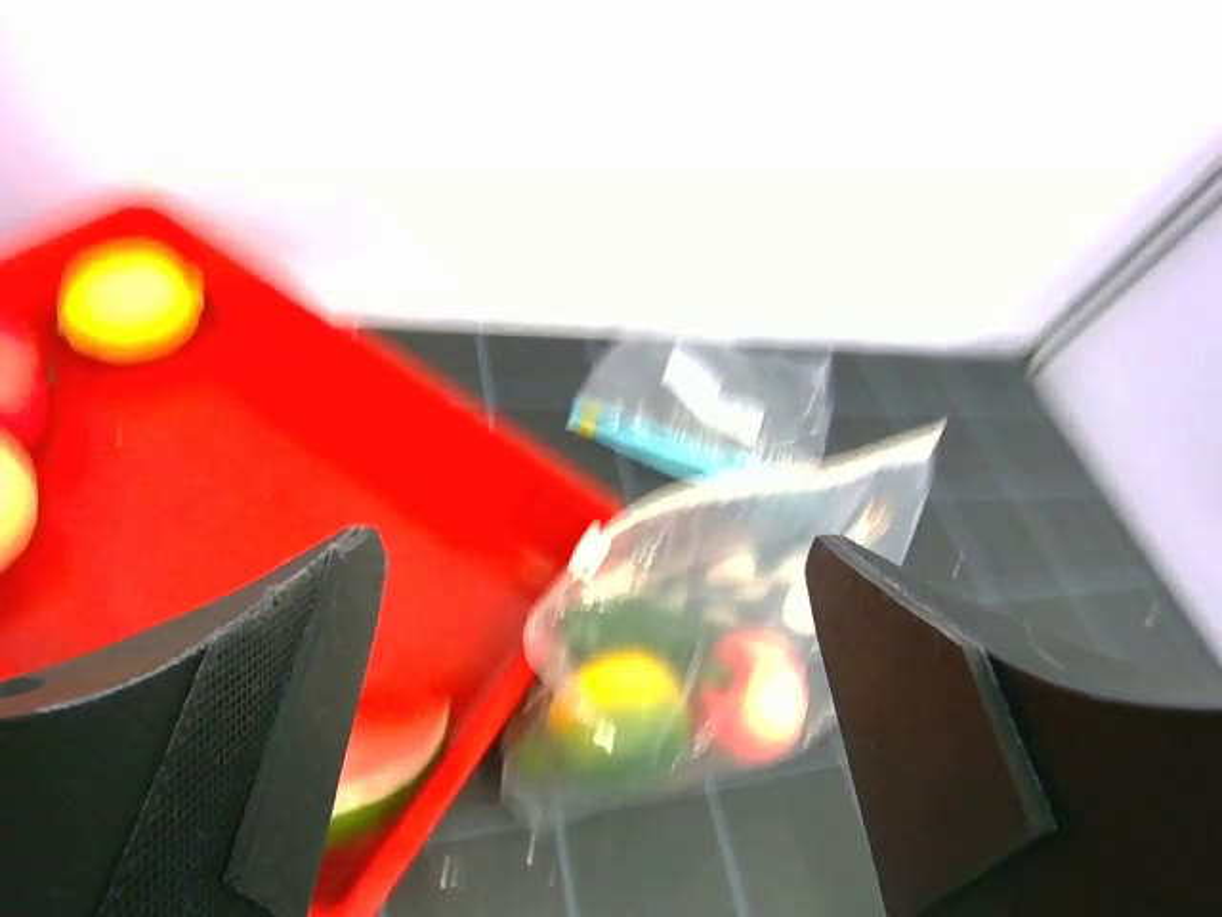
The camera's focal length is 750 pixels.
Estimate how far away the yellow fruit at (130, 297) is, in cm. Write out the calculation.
Actual size: about 8.6 cm
Edge pixels: (130, 241), (130, 362)
Apparent size = 362 - 241 = 121 px
Distance from the camera = focal length * actual size / apparent size = 750 * 8.6 / 121 = 53.3 cm
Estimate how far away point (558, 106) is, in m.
0.55
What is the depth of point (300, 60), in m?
0.48
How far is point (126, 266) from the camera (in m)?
0.51
